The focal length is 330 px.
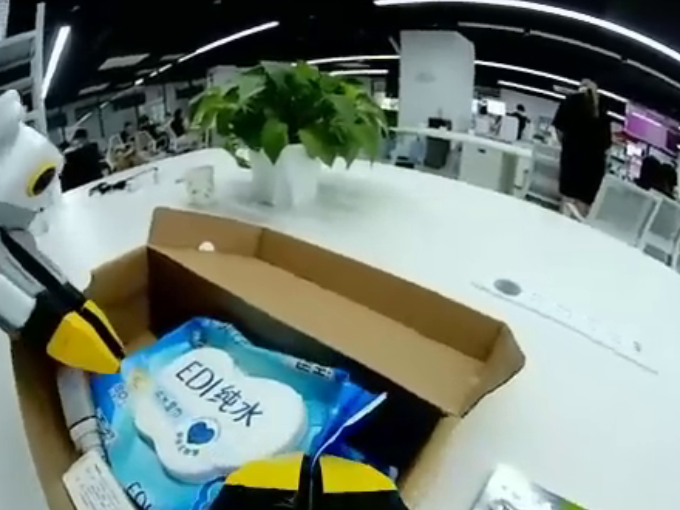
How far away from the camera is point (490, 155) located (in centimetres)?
269.4

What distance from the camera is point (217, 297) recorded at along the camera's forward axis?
0.211 m

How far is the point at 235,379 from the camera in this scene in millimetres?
159

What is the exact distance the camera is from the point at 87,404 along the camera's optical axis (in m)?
0.162

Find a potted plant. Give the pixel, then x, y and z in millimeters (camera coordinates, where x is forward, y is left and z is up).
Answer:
(292, 129), at (539, 77, 222)

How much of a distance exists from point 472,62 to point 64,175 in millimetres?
5642

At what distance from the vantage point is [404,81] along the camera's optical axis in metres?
4.872

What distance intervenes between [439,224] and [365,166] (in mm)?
565

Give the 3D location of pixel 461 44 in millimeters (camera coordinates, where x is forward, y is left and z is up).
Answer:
(4328, -2051, 3538)

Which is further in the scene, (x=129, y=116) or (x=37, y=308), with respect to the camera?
(x=129, y=116)

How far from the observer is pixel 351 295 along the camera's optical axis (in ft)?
1.067

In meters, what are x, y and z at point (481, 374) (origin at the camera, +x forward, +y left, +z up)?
(0.199, -0.099, -0.079)

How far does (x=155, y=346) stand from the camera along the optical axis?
7.33 inches

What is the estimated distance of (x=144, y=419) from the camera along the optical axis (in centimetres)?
13.3

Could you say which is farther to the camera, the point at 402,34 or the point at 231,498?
the point at 402,34

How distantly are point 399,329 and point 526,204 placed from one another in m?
0.755

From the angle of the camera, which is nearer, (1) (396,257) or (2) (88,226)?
(1) (396,257)

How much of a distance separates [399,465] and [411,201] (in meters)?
0.637
